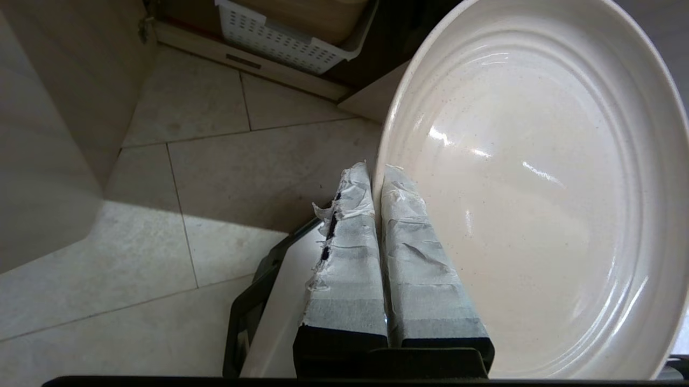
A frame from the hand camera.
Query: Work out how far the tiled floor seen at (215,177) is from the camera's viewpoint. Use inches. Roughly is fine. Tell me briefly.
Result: The depth of the tiled floor seen at (215,177) is 31 in.
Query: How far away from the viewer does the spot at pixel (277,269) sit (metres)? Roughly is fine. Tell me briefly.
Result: Along the camera's viewing axis, the spot at pixel (277,269) is 0.60 m out.
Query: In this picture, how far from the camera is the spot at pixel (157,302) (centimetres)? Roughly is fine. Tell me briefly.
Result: From the viewpoint of this photo, the spot at pixel (157,302) is 73 cm away.
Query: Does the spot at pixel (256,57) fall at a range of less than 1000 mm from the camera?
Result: Yes
